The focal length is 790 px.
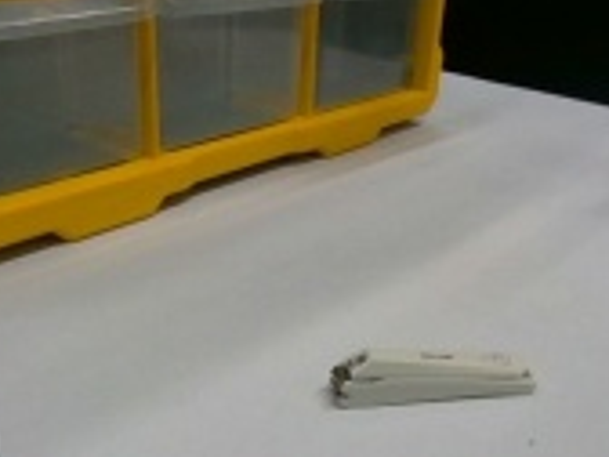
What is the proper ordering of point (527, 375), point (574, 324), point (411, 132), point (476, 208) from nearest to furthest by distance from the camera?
point (527, 375), point (574, 324), point (476, 208), point (411, 132)

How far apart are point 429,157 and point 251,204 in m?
0.145

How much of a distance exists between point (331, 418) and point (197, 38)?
0.229 metres

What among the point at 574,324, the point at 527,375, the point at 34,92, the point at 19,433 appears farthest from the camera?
the point at 34,92

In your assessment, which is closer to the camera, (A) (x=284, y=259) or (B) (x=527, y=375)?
(B) (x=527, y=375)

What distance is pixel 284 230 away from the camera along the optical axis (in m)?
0.391

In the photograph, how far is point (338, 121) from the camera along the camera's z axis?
1.632 feet

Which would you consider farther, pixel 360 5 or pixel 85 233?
pixel 360 5

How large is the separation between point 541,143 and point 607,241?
171 mm

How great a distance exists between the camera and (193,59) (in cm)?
40.8

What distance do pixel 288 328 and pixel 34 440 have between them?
0.107 meters

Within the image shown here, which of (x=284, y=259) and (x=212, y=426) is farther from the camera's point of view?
(x=284, y=259)

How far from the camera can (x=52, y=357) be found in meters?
0.274

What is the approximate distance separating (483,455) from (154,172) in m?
0.221

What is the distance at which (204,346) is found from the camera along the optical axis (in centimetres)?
28.7

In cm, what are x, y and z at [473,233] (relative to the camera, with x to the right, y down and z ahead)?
(8.6, 0.3, 40.2)

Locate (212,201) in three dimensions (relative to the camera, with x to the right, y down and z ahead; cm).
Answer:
(-4.9, -1.4, 42.3)

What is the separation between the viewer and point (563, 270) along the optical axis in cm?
36.8

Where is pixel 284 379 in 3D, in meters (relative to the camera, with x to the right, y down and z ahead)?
(-0.007, 0.052, 0.270)

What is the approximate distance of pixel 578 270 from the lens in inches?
14.51

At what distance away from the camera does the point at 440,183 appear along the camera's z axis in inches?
18.45

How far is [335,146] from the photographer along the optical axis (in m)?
0.501

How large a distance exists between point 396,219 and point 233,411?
0.189m
